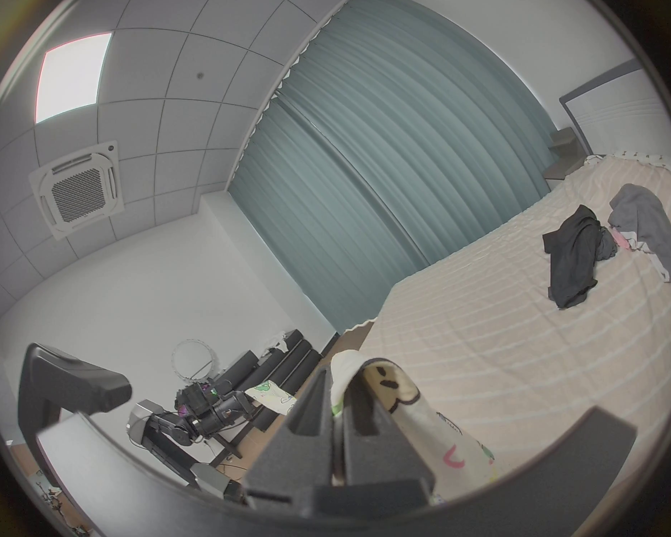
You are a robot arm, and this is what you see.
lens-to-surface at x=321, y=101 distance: 1.45 meters
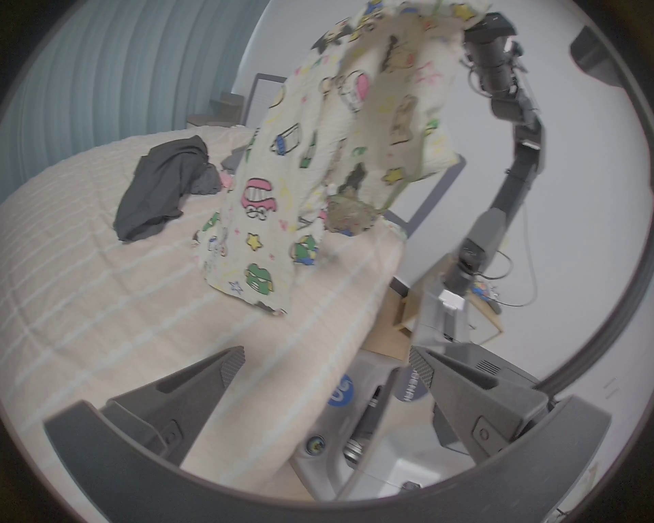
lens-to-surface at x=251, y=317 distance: 0.29 meters
